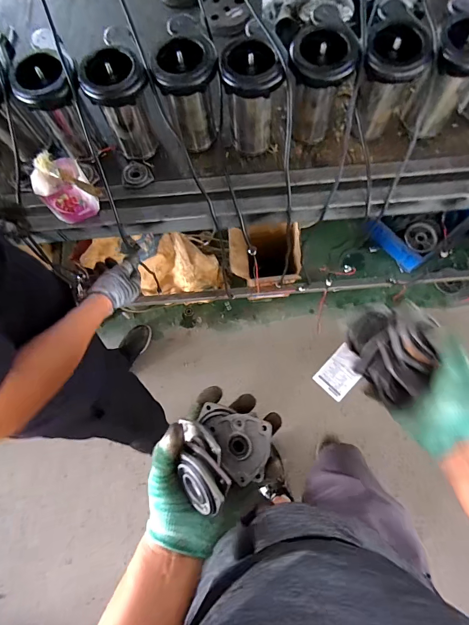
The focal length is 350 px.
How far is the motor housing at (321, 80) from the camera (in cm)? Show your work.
Edges: (316, 25), (316, 144)
True span ~ 23.6 cm
Apparent span = 144 - 25 = 119 px
Distance from the camera = focal length * true span / apparent span = 350 * 23.6 / 119 = 69.4 cm
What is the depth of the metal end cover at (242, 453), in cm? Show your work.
Edges: (241, 413), (241, 486)
True span ~ 7.5 cm
Apparent span = 486 - 413 = 73 px
Distance from the camera = focal length * true span / apparent span = 350 * 7.5 / 73 = 36.0 cm
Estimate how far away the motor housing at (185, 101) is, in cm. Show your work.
Edges: (193, 36), (193, 153)
True span ~ 23.7 cm
Apparent span = 153 - 36 = 117 px
Distance from the camera = focal length * true span / apparent span = 350 * 23.7 / 117 = 70.9 cm
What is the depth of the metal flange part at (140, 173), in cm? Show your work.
Edges: (121, 175), (154, 175)
True span ~ 7.1 cm
Apparent span = 154 - 121 = 33 px
Distance from the camera = focal length * true span / apparent span = 350 * 7.1 / 33 = 75.3 cm
